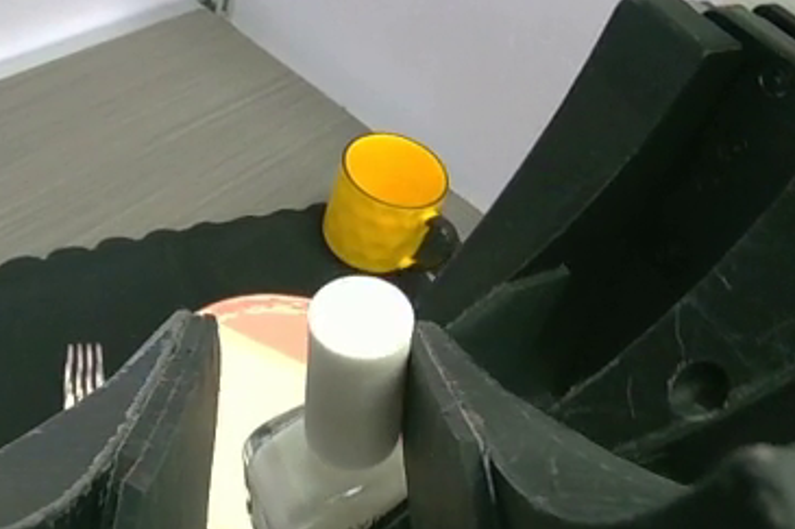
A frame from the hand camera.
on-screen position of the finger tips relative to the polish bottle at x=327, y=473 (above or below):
above
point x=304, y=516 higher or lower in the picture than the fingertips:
lower
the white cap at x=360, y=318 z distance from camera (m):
0.125
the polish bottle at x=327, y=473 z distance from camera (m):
0.143
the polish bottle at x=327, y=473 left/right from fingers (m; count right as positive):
0.003
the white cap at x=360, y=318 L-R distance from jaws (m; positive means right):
0.008
